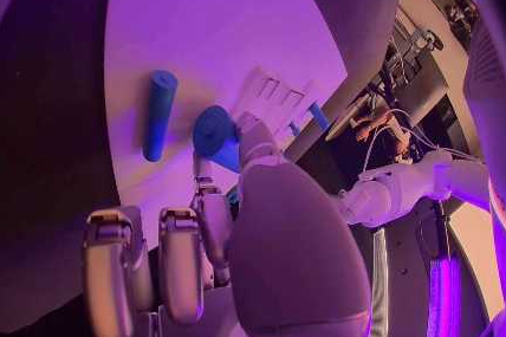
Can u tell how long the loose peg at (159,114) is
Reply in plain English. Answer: Maybe 4.8 centimetres.
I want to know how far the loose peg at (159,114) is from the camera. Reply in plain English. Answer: Estimated at 7.6 centimetres.
